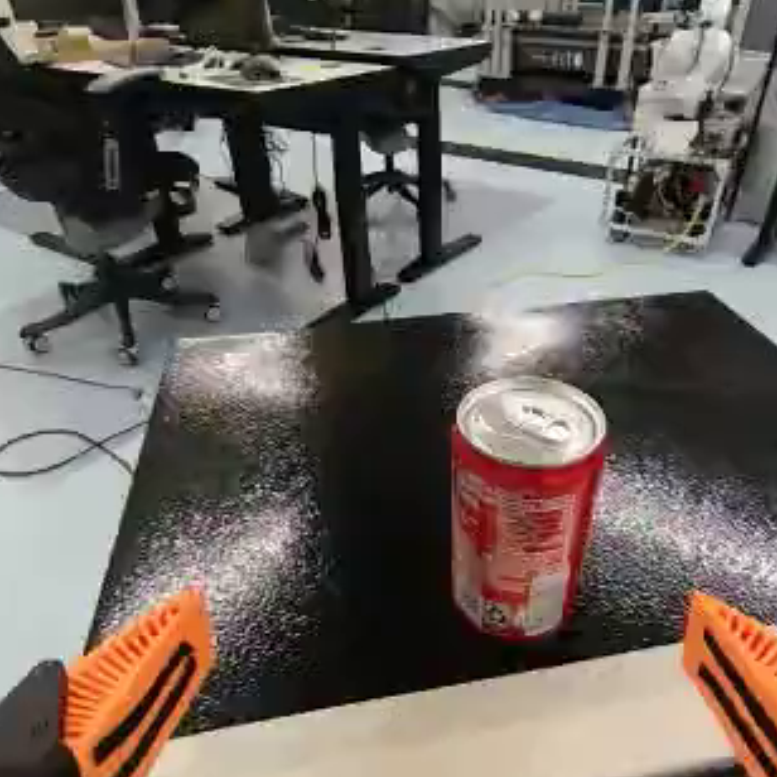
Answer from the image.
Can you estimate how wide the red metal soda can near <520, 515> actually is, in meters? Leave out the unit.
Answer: 0.054
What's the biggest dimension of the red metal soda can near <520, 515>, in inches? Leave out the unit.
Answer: 4.4
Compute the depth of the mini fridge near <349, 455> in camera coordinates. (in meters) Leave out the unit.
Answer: 0.377
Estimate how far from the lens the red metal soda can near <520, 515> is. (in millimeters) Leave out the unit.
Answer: 219
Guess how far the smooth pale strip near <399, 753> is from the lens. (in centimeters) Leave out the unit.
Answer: 23.3
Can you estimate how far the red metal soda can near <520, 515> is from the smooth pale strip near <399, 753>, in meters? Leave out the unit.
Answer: 0.104
